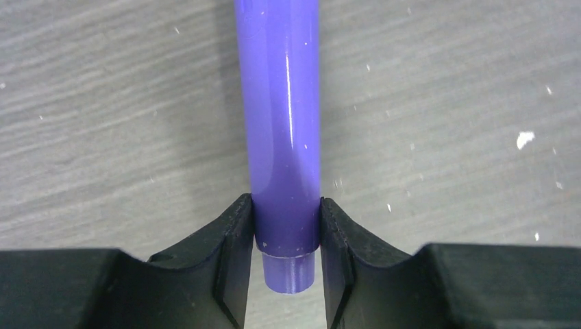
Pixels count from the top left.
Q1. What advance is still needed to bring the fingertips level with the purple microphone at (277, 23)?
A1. 2.5 cm

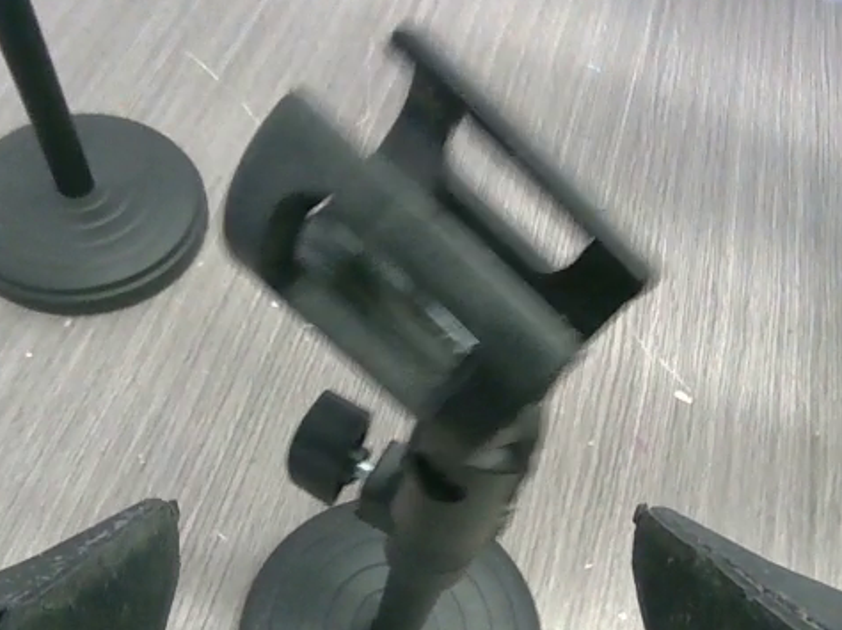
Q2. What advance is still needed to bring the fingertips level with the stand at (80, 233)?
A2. 20.1 cm

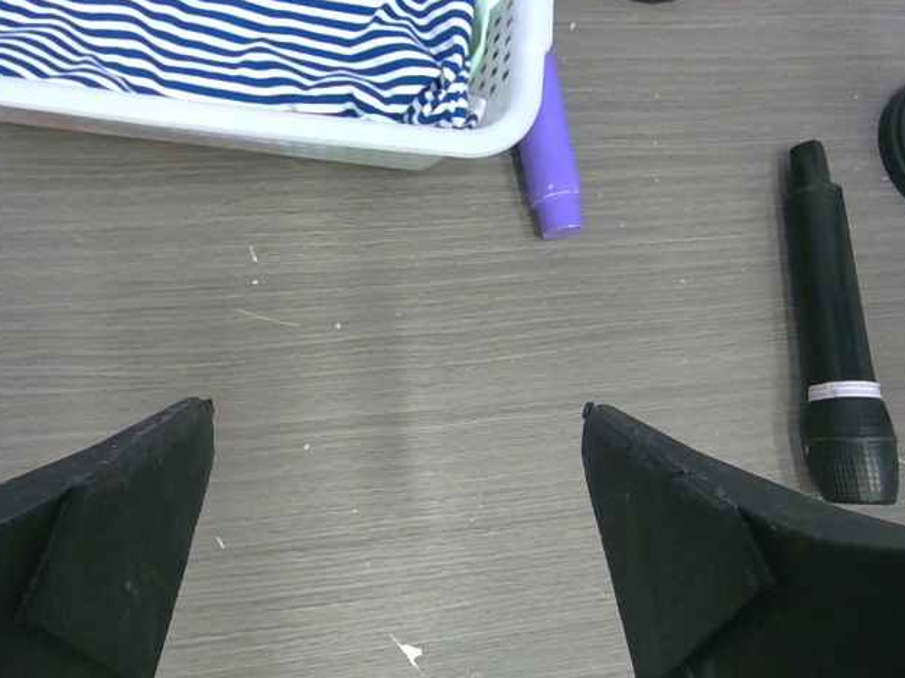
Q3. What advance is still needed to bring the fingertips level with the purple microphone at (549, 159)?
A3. 24.3 cm

